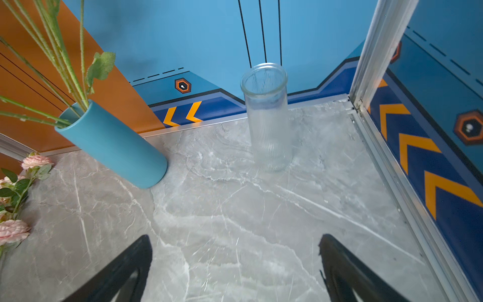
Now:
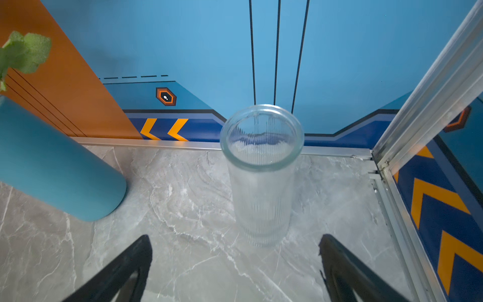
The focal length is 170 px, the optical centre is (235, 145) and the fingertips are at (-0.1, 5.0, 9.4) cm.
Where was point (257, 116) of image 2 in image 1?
[256, 74]
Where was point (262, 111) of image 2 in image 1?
[259, 69]
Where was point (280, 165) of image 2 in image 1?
[278, 89]
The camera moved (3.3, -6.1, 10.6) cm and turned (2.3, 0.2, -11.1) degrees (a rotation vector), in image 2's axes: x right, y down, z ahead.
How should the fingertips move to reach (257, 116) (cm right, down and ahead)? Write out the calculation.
In image 1: (256, 74)
Lens distortion: small, but non-square pixels can throw off triangulation
Estimated depth ≈ 15.5 cm
Right of the camera = (x - centre x) × depth / focal length = (257 - 235) × 15.5 / 170 = 2.0 cm
Down from the camera = (y - centre y) × depth / focal length = (116 - 145) × 15.5 / 170 = -2.6 cm
From the fingertips = (right, down, depth) - fingertips = (2.0, -2.6, 15.5) - (-0.1, 5.0, 9.4) = (2.1, -7.6, 6.1) cm
Is that point where the fingertips would close? no
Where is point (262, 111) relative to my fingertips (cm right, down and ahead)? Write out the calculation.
In image 1: (259, 69)
Lens distortion: small, but non-square pixels can throw off triangulation
Estimated depth ≈ 15.5 cm
Right of the camera ≈ 2.4 cm
Down from the camera ≈ -2.9 cm
From the fingertips = (right, down, depth) - fingertips = (2.4, -2.9, 15.5) - (-0.1, 5.0, 9.4) = (2.5, -7.9, 6.1) cm
Is that point where the fingertips would close? no
